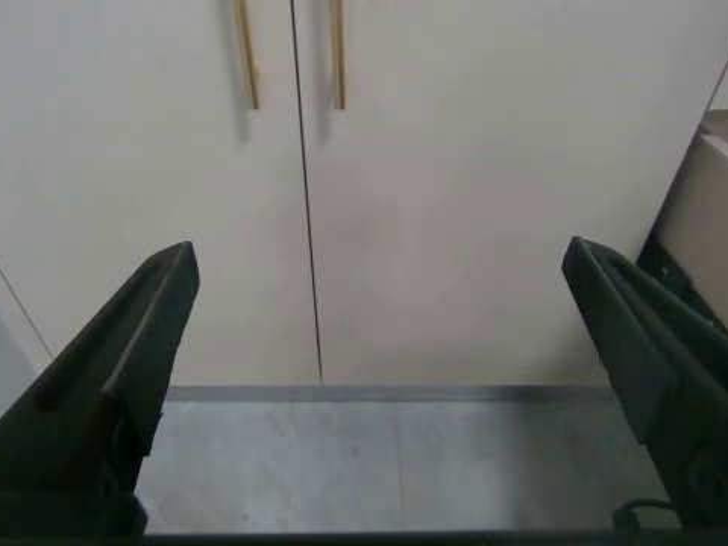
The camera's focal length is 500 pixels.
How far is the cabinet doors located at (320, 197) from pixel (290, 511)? 49.4 centimetres
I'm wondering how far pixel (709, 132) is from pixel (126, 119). 62.1 centimetres
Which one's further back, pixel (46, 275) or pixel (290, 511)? pixel (290, 511)
